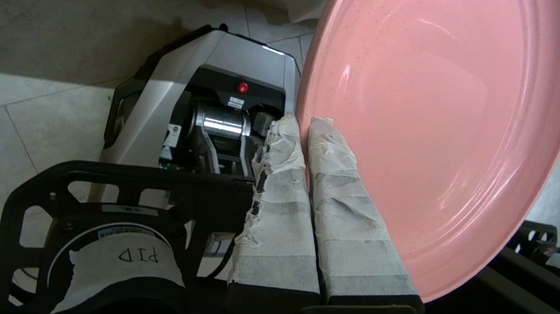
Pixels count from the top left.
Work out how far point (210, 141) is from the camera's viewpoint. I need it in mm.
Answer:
approximately 919 mm
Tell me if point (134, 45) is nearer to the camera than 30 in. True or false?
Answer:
false
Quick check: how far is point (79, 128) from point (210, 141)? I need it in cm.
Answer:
approximately 42 cm
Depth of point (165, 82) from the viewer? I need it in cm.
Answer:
approximately 85 cm
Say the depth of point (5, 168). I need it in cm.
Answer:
approximately 98 cm
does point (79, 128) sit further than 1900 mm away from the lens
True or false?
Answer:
false
